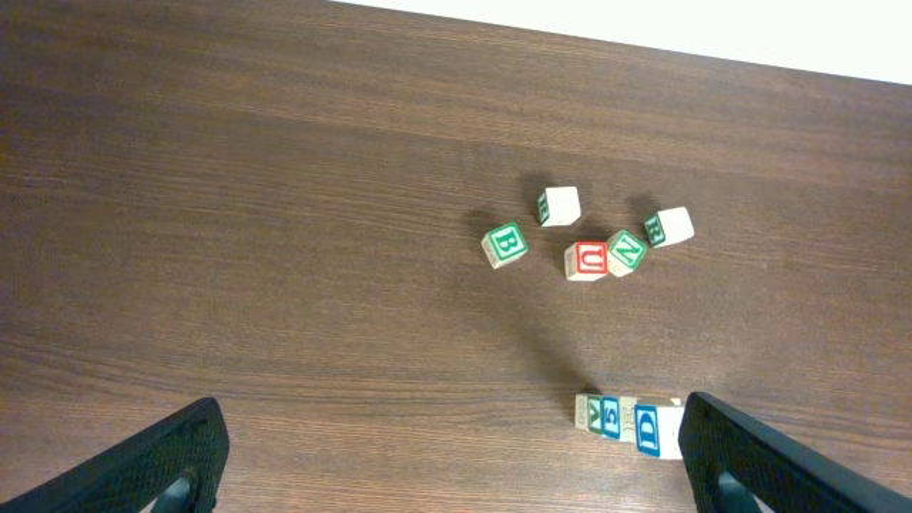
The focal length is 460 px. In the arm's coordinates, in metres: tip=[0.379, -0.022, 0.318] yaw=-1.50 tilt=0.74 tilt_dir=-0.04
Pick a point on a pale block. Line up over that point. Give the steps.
Pale block: pixel (559, 200)
Where the gripper would land: (414, 394)
Error right in the picture ≈ 0.129 m
Error up in the picture ≈ 0.178 m
Picture right, in the arm's axes = (cos(yaw), sin(yaw)) = (cos(-1.50), sin(-1.50)) = (0.071, -0.997)
Picture up, in the arm's axes = (-sin(yaw), cos(yaw)) = (0.997, 0.071)
Move = error right × picture right + error up × picture up = 0.129 × (0.071, -0.997) + 0.178 × (0.997, 0.071) = (0.187, -0.116) m
Target = tip + move = (0.379, -0.022) + (0.187, -0.116) = (0.566, -0.138) m
Distance to move = √(0.187² + (-0.116)²) = 0.220 m
Lined up to begin with (within 0.02 m)? 0.220 ≥ 0.02, so no
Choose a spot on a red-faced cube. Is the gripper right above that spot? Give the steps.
Red-faced cube: pixel (587, 254)
Where the gripper would land: (414, 394)
Error right in the picture ≈ 0.153 m
Error up in the picture ≈ 0.126 m
Picture right, in the arm's axes = (cos(yaw), sin(yaw)) = (cos(-1.50), sin(-1.50)) = (0.071, -0.997)
Picture up, in the arm's axes = (-sin(yaw), cos(yaw)) = (0.997, 0.071)
Move = error right × picture right + error up × picture up = 0.153 × (0.071, -0.997) + 0.126 × (0.997, 0.071) = (0.136, -0.144) m
Target = tip + move = (0.379, -0.022) + (0.136, -0.144) = (0.515, -0.166) m
Distance to move = √(0.136² + (-0.144)²) = 0.198 m
Lined up (within 0.02 m)? 0.198 ≥ 0.02, so no
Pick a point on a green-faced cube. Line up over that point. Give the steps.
Green-faced cube: pixel (505, 247)
Where the gripper would land: (414, 394)
Error right in the picture ≈ 0.076 m
Error up in the picture ≈ 0.130 m
Picture right, in the arm's axes = (cos(yaw), sin(yaw)) = (cos(-1.50), sin(-1.50)) = (0.071, -0.997)
Picture up, in the arm's axes = (-sin(yaw), cos(yaw)) = (0.997, 0.071)
Move = error right × picture right + error up × picture up = 0.076 × (0.071, -0.997) + 0.130 × (0.997, 0.071) = (0.135, -0.067) m
Target = tip + move = (0.379, -0.022) + (0.135, -0.067) = (0.514, -0.089) m
Distance to move = √(0.135² + (-0.067)²) = 0.151 m
Lined up to begin with (within 0.02 m)? 0.151 ≥ 0.02, so no
